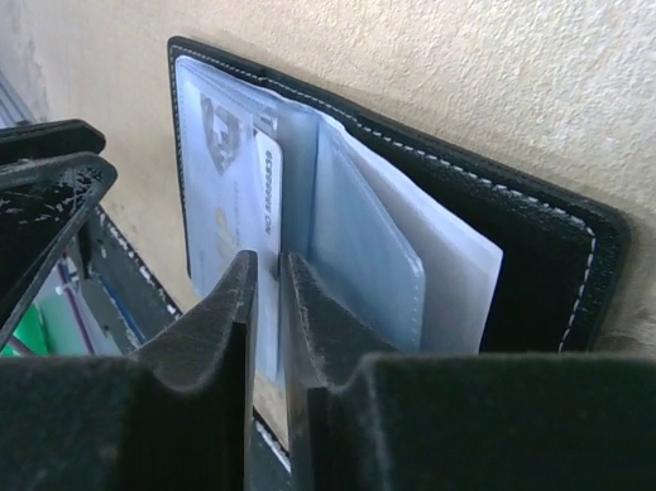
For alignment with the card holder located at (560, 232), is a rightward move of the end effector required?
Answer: Yep
